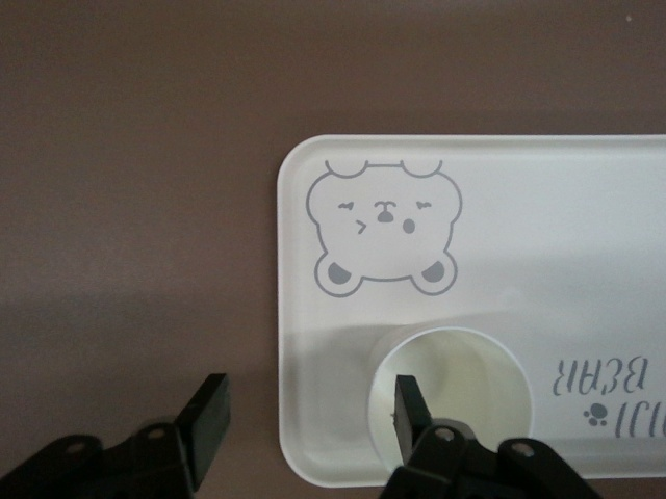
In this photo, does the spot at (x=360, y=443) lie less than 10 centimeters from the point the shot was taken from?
No

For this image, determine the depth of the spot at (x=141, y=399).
25.9 centimeters

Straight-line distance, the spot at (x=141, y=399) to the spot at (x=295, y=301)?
11.8 centimeters

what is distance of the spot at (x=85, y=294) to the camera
26.1 centimeters

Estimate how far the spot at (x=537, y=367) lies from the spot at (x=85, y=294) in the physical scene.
30.1 centimeters

